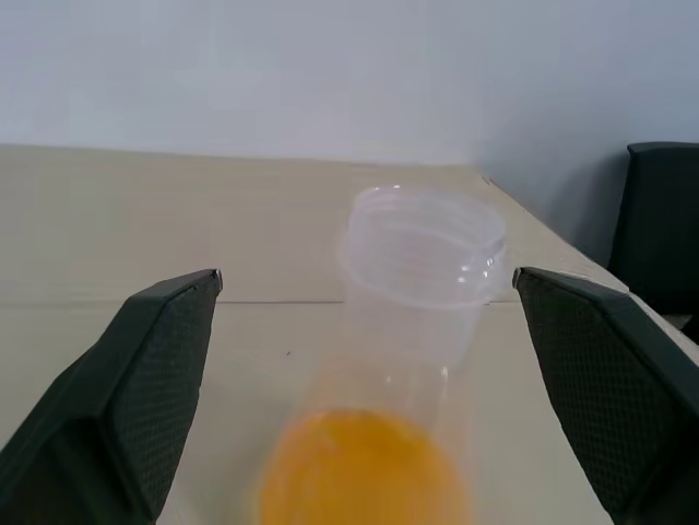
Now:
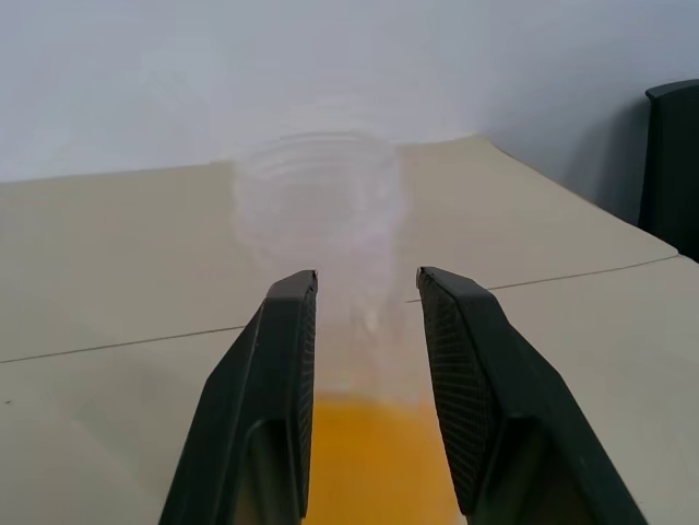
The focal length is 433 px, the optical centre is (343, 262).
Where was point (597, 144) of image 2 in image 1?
[580, 188]
